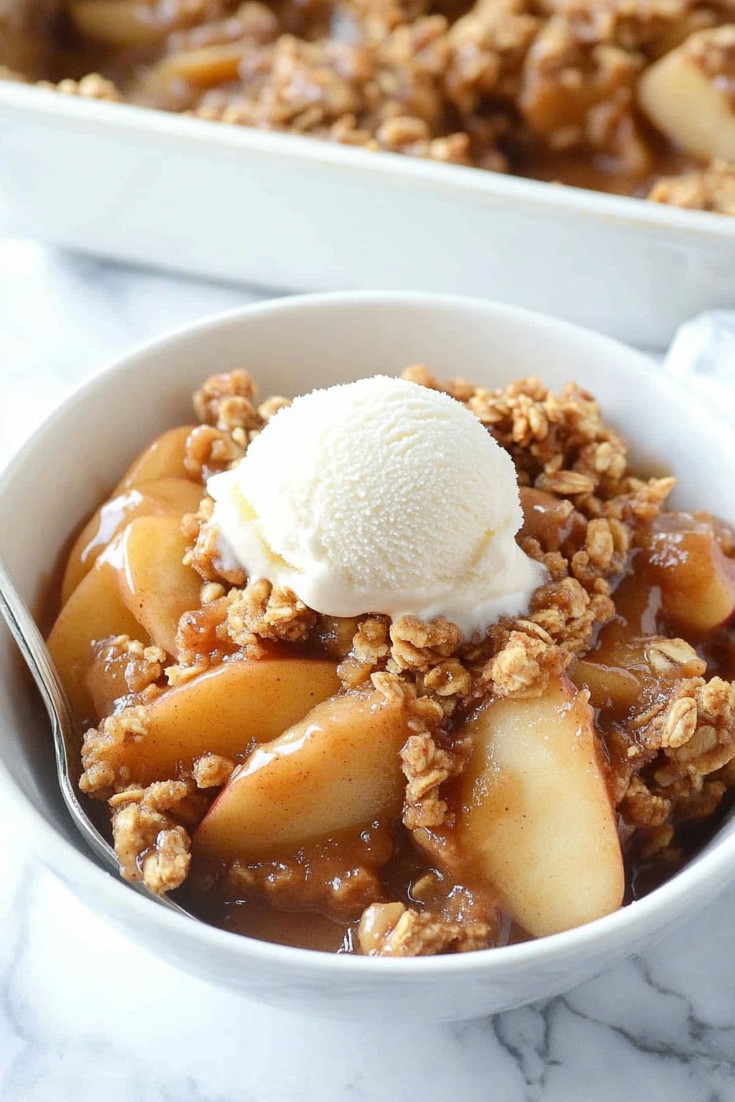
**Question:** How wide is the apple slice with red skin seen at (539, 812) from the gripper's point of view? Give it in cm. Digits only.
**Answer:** 2.8

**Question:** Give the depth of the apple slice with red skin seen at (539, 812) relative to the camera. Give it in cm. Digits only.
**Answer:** 32.2

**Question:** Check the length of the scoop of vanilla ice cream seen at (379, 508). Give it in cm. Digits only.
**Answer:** 6.3

